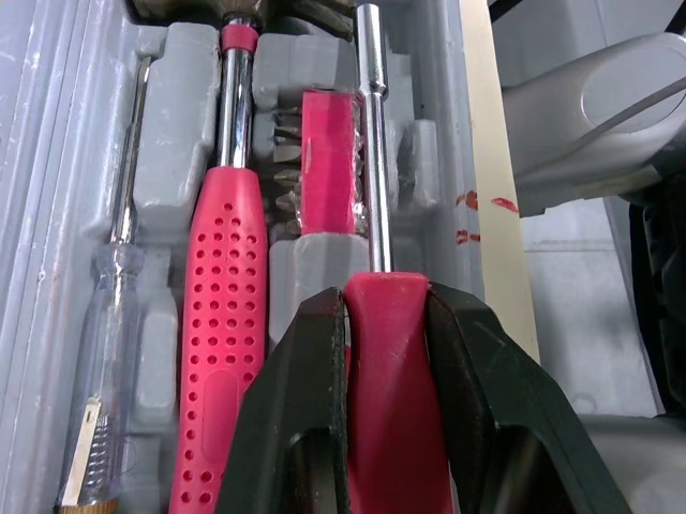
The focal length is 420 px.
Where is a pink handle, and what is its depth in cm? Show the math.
Location: (225, 310)
Endpoints: (184, 339), (264, 344)
Apparent span = sqrt((264 - 184)**2 + (344 - 339)**2) = 80 px
Actual span ~ 2.0 cm
Distance from the camera = focal length * actual span / apparent span = 420 * 2.0 / 80 = 10.5 cm
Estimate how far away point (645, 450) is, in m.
0.212
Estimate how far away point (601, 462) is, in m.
0.055
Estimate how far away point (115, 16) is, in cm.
12.9
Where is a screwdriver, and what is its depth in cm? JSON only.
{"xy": [103, 390], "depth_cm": 10.7}
